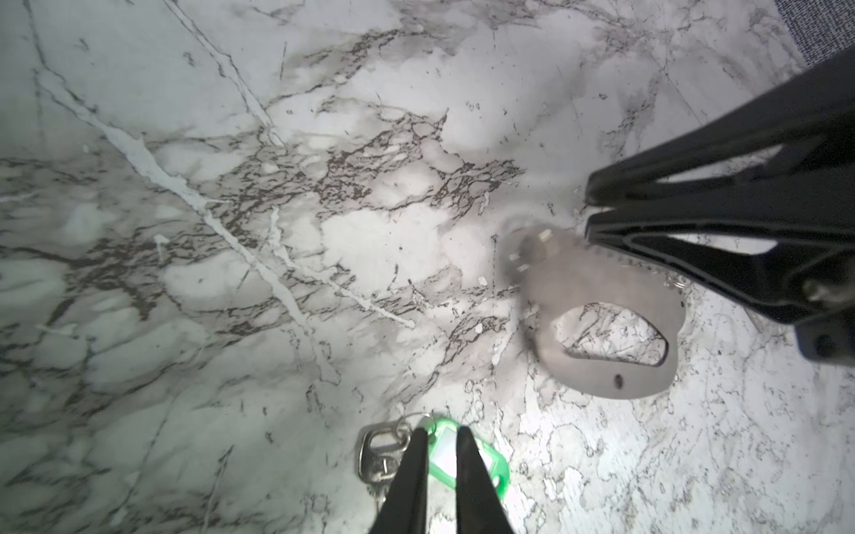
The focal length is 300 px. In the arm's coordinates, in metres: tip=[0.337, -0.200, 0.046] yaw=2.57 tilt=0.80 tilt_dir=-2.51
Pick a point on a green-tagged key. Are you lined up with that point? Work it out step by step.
Green-tagged key: pixel (441, 427)
Where the gripper would land if lowered straight down: (404, 423)
Error right in the image ≈ 0.017 m
Error up in the image ≈ -0.003 m
Image right, in the arm's axes = (cos(yaw), sin(yaw)) = (cos(2.57), sin(2.57)) = (-0.841, 0.541)
Image up, in the arm's axes = (-sin(yaw), cos(yaw)) = (-0.541, -0.841)
Move = error right * image right + error up * image up = 0.017 * (-0.841, 0.541) + (-0.003) * (-0.541, -0.841) = (-0.013, 0.012) m
New position = tip + move = (0.337, -0.200) + (-0.013, 0.012) = (0.324, -0.188) m
Distance to move = sqrt((-0.013)^2 + 0.012^2) = 0.018 m
Lined up (within 0.02 m)? 0.018 < 0.02, so yes
